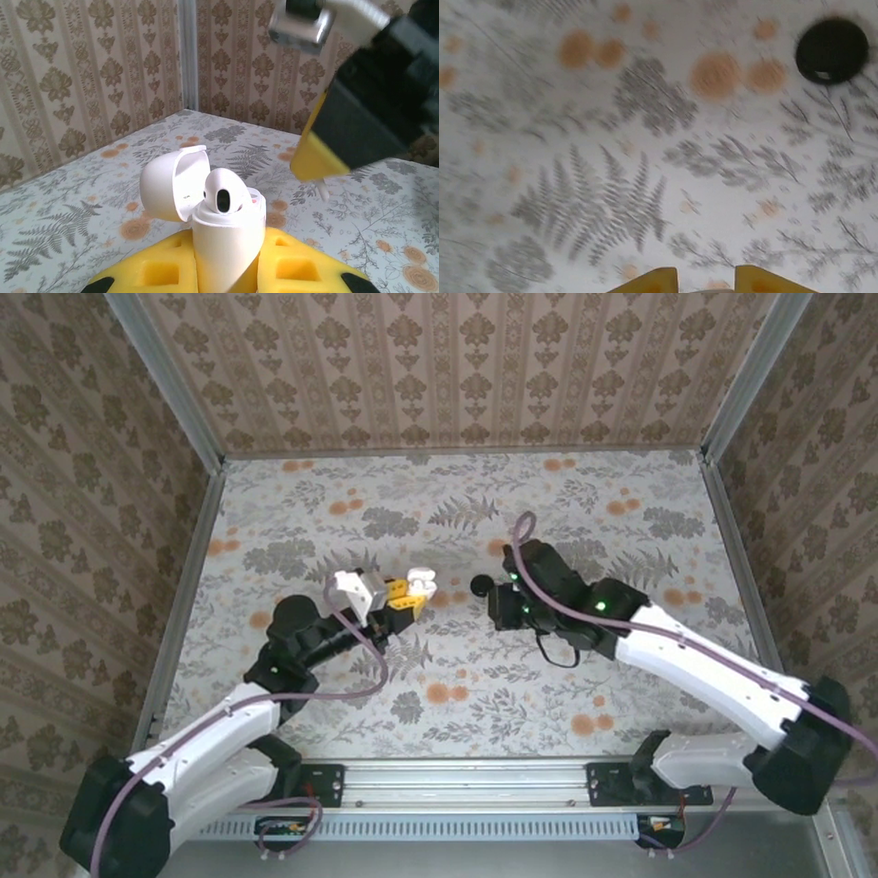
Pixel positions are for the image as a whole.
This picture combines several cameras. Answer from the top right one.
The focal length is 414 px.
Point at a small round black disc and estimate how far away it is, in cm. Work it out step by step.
Location: (831, 51)
Opposite edges: (800, 72), (862, 31)
Apparent size = sqrt((862 - 800)^2 + (72 - 31)^2) = 74 px
Actual size ≈ 4.9 cm
Distance from the camera = focal length * actual size / apparent size = 414 * 4.9 / 74 = 27.4 cm
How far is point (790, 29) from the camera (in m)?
0.31
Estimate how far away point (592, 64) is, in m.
0.38
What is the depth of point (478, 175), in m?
0.40
